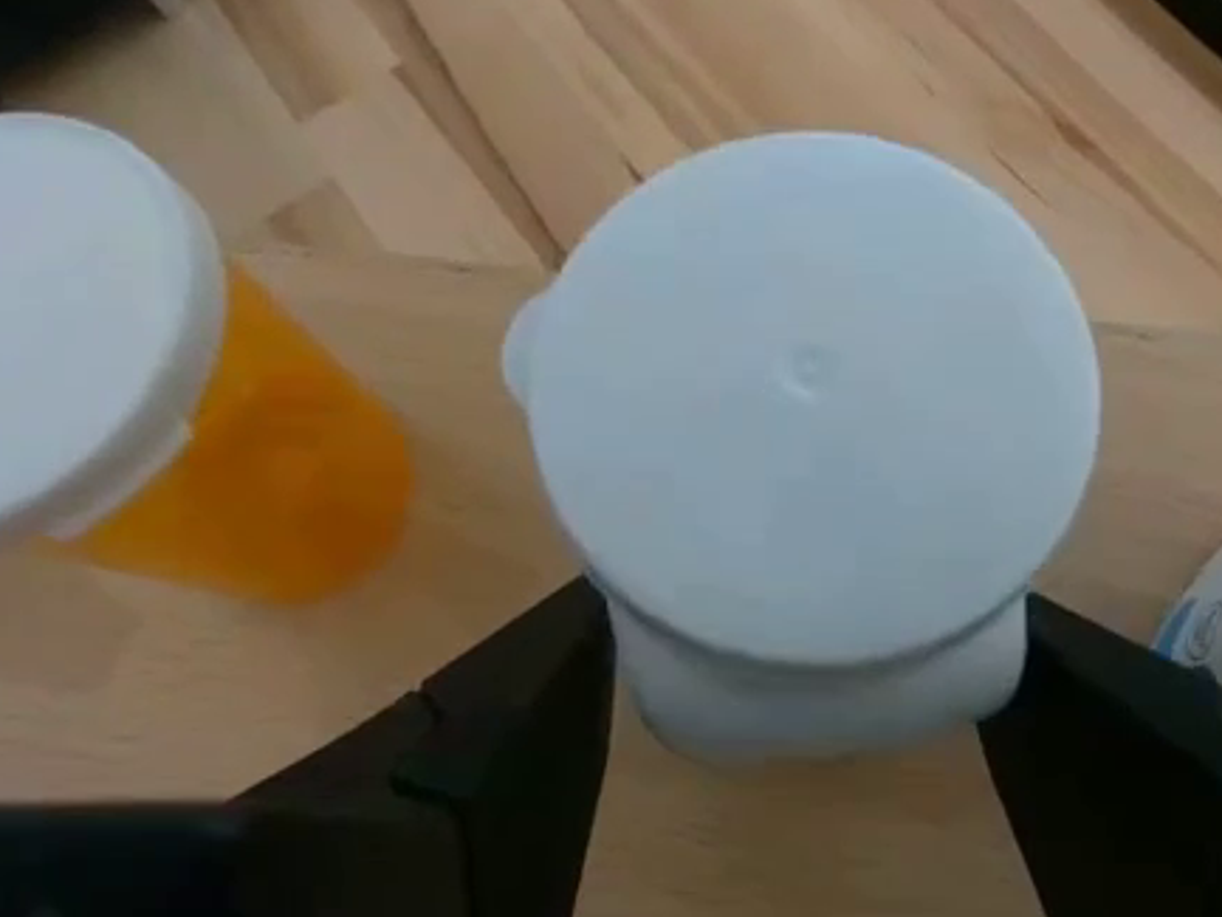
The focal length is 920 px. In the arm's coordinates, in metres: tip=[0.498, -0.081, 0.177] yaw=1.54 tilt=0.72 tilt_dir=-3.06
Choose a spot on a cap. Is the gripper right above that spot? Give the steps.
Cap: at (805, 404)
Going straight down, the gripper lands at: (801, 604)
Offset right in the image ≈ 0.000 m
Offset up in the image ≈ 0.004 m
Image right, in the arm's axes = (cos(yaw), sin(yaw)) = (cos(1.54), sin(1.54)) = (0.031, 1.000)
Image up, in the arm's axes = (-sin(yaw), cos(yaw)) = (-1.000, 0.031)
Move = offset right × image right + offset up × image up = 0.000 × (0.031, 1.000) + 0.004 × (-1.000, 0.031) = (-0.004, 0.000) m
Target = tip + move = (0.498, -0.081) + (-0.004, 0.000) = (0.494, -0.081) m
Distance to move = √((-0.004)² + 0.000²) = 0.004 m
Lined up (within 0.02 m)? 0.004 < 0.02, so yes
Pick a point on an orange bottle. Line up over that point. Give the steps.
Orange bottle: at (241, 475)
Going straight down, the gripper lands at: (801, 604)
Offset right in the image ≈ -0.064 m
Offset up in the image ≈ 0.013 m
Image right, in the arm's axes = (cos(yaw), sin(yaw)) = (cos(1.54), sin(1.54)) = (0.031, 1.000)
Image up, in the arm's axes = (-sin(yaw), cos(yaw)) = (-1.000, 0.031)
Move = offset right × image right + offset up × image up = -0.064 × (0.031, 1.000) + 0.013 × (-1.000, 0.031) = (-0.015, -0.064) m
Target = tip + move = (0.498, -0.081) + (-0.015, -0.064) = (0.483, -0.145) m
Distance to move = √((-0.015)² + (-0.064)²) = 0.066 m
Lined up to begin with (within 0.02 m)? 0.066 ≥ 0.02, so no
